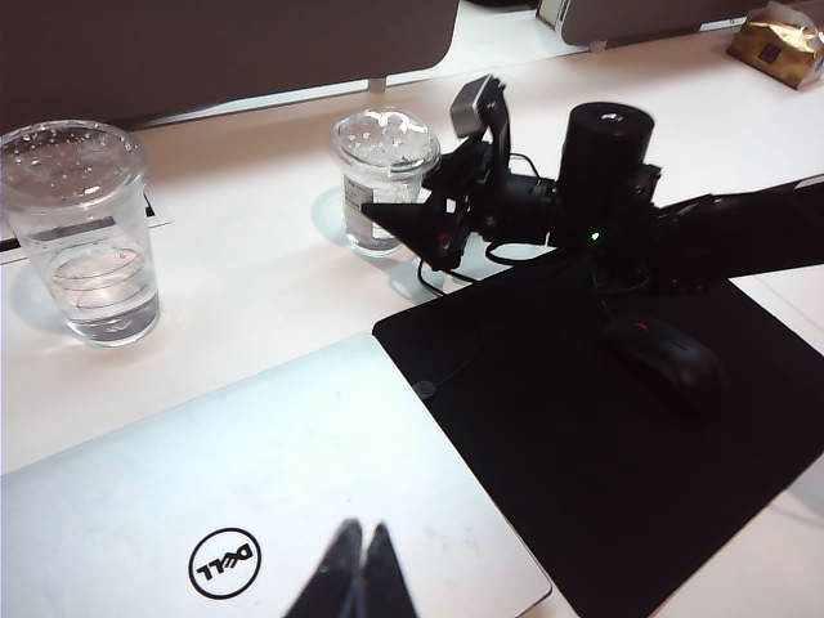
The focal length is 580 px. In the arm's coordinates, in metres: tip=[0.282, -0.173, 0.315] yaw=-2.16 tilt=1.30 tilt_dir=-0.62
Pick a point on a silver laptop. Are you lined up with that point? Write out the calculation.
Silver laptop: at (121, 524)
Spot straight below the gripper: below the picture
Error right in the picture ≈ -0.144 m
Error up in the picture ≈ 0.116 m
Picture right, in the arm's axes = (cos(yaw), sin(yaw)) = (cos(-2.16), sin(-2.16)) = (-0.556, -0.831)
Picture up, in the arm's axes = (-sin(yaw), cos(yaw)) = (0.831, -0.556)
Move = error right × picture right + error up × picture up = -0.144 × (-0.556, -0.831) + 0.116 × (0.831, -0.556) = (0.176, 0.055) m
New position = tip + move = (0.282, -0.173) + (0.176, 0.055) = (0.458, -0.118) m
Distance to move = √(0.176² + 0.055²) = 0.184 m
Lined up (within 0.02 m)? 0.184 ≥ 0.02, so no
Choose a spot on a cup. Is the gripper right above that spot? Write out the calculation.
Cup: at (72, 202)
Spot straight below the gripper: below the picture
Error right in the picture ≈ -0.187 m
Error up in the picture ≈ 0.248 m
Picture right, in the arm's axes = (cos(yaw), sin(yaw)) = (cos(-2.16), sin(-2.16)) = (-0.556, -0.831)
Picture up, in the arm's axes = (-sin(yaw), cos(yaw)) = (0.831, -0.556)
Move = error right × picture right + error up × picture up = -0.187 × (-0.556, -0.831) + 0.248 × (0.831, -0.556) = (0.310, 0.018) m
New position = tip + move = (0.282, -0.173) + (0.310, 0.018) = (0.592, -0.155) m
Distance to move = √(0.310² + 0.018²) = 0.311 m
Lined up (within 0.02 m)? 0.311 ≥ 0.02, so no
